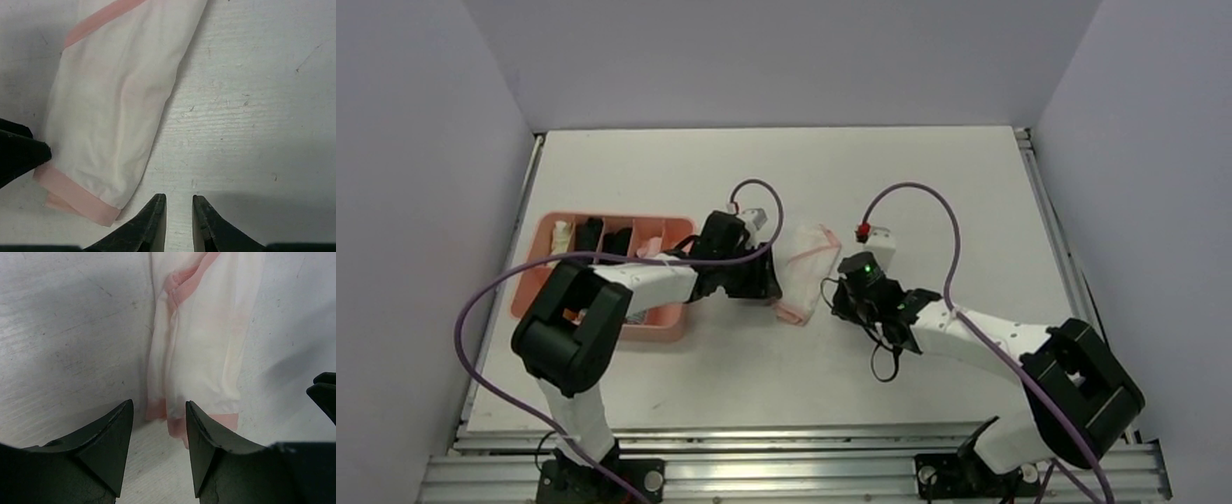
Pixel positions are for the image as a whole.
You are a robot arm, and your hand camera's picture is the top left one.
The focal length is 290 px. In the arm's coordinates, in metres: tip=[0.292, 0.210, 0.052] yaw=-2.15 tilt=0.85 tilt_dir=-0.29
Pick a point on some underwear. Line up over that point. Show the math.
Underwear: pixel (119, 111)
Going straight down, the gripper lands at: (197, 183)
Gap right in the picture ≈ -0.059 m
Gap up in the picture ≈ 0.050 m
Picture right, in the arm's axes = (cos(yaw), sin(yaw)) = (cos(-2.15), sin(-2.15)) = (-0.547, -0.837)
Picture up, in the arm's axes = (-sin(yaw), cos(yaw)) = (0.837, -0.547)
Move = gap right × picture right + gap up × picture up = -0.059 × (-0.547, -0.837) + 0.050 × (0.837, -0.547) = (0.074, 0.022) m
Goal = tip + move = (0.292, 0.210) + (0.074, 0.022) = (0.366, 0.232) m
Length of the move = √(0.074² + 0.022²) = 0.077 m
Lined up before moving (within 0.02 m)? 0.077 ≥ 0.02, so no
